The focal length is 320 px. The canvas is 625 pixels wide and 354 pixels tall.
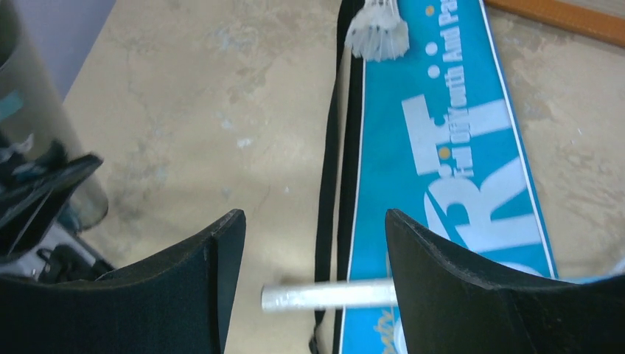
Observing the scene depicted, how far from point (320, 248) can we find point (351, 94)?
183mm

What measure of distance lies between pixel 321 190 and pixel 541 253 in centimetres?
23.2

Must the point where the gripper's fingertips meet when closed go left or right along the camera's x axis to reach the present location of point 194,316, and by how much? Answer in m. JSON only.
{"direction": "left", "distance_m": 0.033}

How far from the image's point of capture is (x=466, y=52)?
32.2 centimetres

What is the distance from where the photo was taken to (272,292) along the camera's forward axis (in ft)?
1.141

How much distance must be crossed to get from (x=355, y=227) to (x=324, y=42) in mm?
232

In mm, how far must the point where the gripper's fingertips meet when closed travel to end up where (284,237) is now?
249

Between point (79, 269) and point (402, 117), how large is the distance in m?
0.477

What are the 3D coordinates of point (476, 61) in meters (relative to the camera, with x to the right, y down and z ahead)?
(0.159, -0.122, 0.320)

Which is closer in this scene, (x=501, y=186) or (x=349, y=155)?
(x=501, y=186)

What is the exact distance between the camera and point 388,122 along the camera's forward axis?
35.7cm

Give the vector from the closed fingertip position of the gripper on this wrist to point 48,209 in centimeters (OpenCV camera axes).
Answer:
(-18.0, 0.3, 6.3)

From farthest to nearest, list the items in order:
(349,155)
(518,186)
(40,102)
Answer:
1. (349,155)
2. (518,186)
3. (40,102)

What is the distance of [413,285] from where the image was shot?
10.7cm

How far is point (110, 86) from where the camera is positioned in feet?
1.602

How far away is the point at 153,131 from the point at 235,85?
5.54 inches

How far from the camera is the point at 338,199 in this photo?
37.5 centimetres

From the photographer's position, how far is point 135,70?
477 mm

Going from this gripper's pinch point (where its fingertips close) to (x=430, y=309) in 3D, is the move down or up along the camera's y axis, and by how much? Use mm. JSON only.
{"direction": "down", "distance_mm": 21}

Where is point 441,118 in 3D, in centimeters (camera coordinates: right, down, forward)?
(13.0, -6.8, 33.8)

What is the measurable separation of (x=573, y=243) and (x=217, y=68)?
464mm

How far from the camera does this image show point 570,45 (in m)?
0.328

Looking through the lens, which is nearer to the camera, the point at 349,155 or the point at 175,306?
the point at 175,306

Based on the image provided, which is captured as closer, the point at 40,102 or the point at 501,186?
the point at 40,102

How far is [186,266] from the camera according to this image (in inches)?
3.29

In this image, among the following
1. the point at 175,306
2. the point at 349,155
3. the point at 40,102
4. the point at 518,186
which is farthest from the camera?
the point at 349,155

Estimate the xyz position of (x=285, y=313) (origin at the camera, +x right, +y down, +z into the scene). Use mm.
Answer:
(-39, 157, 381)
